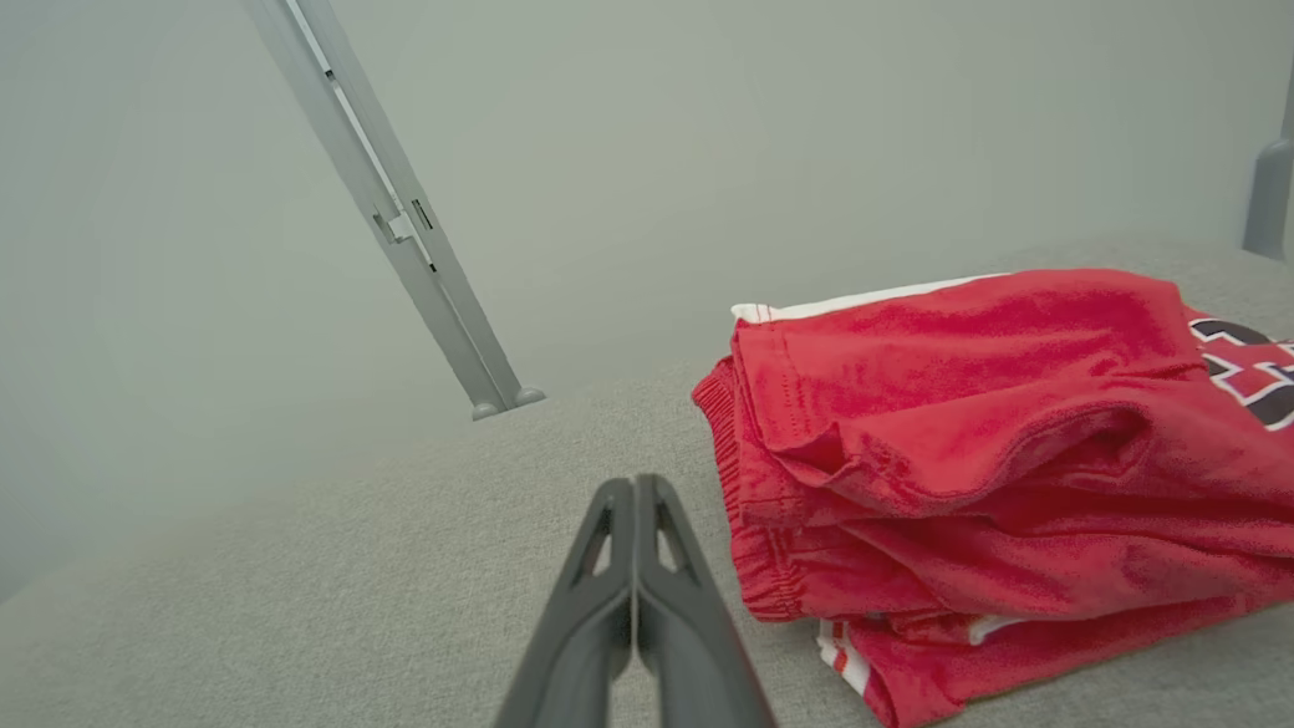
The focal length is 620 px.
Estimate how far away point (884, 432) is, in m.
0.183
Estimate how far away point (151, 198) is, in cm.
69.8
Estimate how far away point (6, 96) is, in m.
0.635
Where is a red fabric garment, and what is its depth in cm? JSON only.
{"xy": [996, 458], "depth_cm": 15.4}
